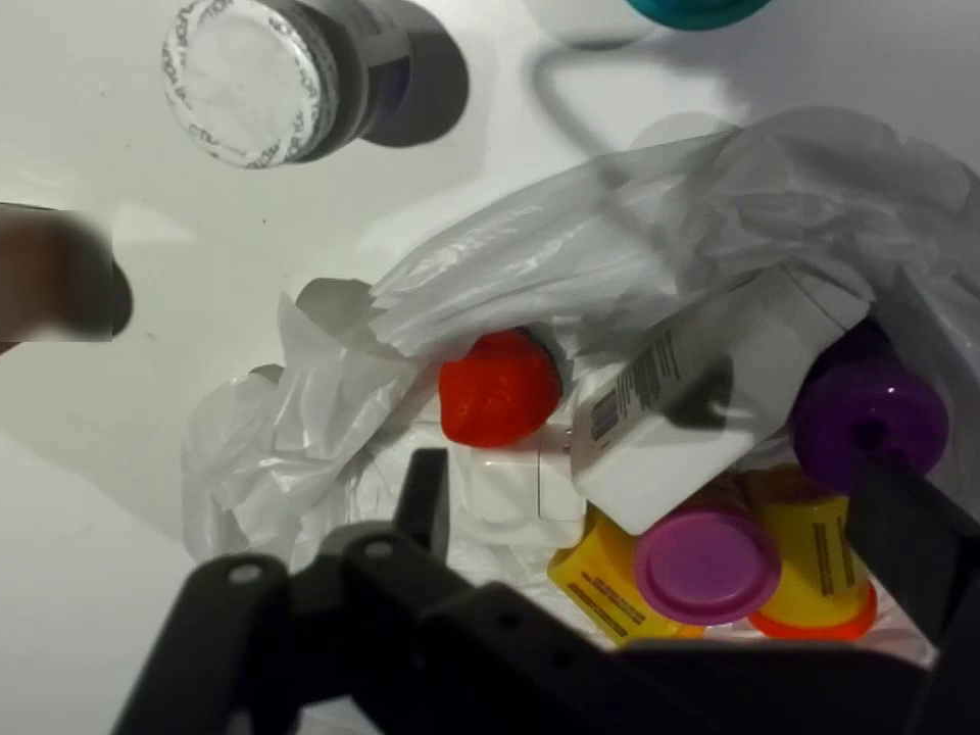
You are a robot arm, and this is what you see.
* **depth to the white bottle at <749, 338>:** 23.0 cm.
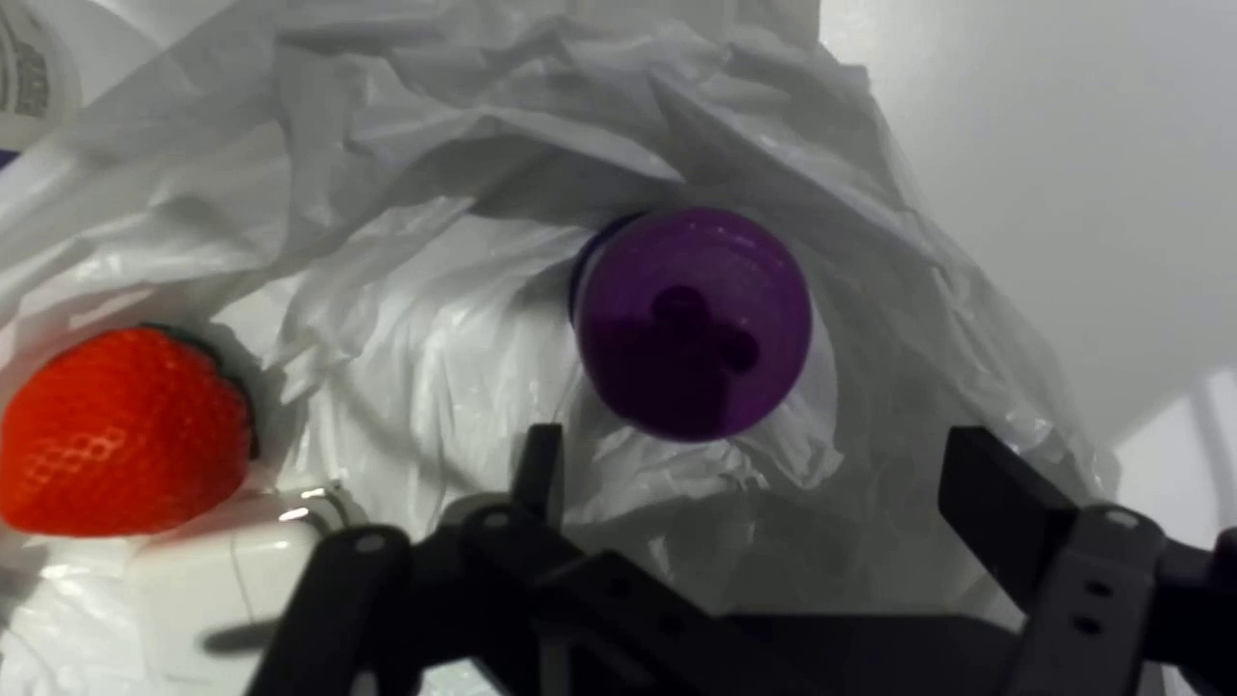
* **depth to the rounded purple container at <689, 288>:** 12.7 cm.
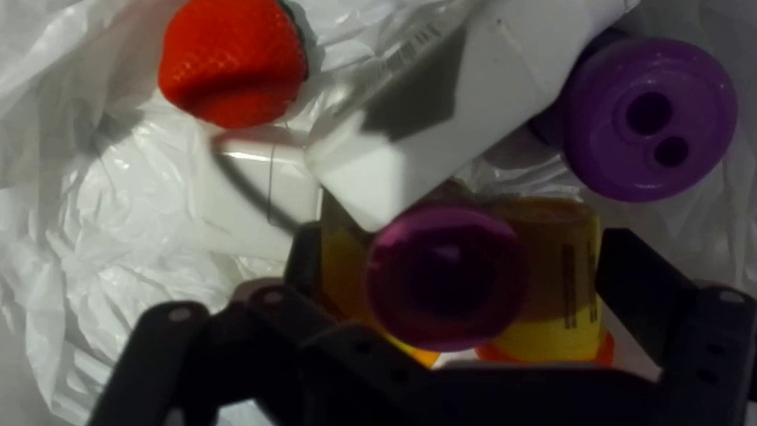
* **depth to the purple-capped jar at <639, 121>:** 14.0 cm.
